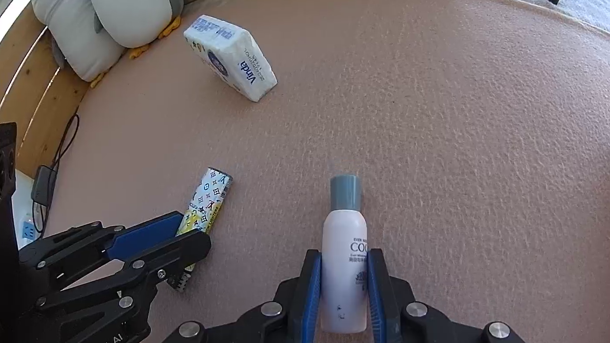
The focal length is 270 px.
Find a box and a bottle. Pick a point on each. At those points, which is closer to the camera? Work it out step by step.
Box: pixel (228, 48), depth ≈ 13.4 cm
Bottle: pixel (343, 298), depth ≈ 10.1 cm
Compare the depths: 10.1 < 13.4
Answer: bottle
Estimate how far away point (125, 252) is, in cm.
11.9
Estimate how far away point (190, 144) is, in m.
0.184
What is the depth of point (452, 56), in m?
0.158
